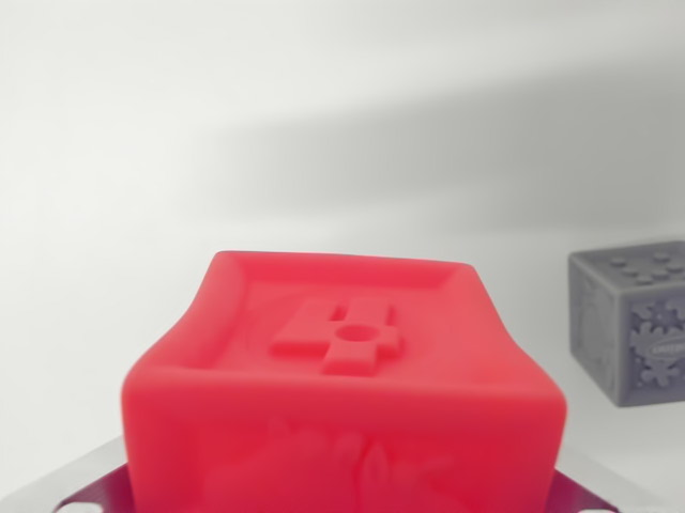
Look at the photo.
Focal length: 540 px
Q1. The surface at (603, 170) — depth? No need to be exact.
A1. ~0.25 m

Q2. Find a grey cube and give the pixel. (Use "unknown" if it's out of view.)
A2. (634, 321)

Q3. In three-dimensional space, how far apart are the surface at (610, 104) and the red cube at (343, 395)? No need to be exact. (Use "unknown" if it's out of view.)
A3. ~0.23 m

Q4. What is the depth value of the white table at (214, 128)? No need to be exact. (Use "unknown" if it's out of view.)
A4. ~0.25 m

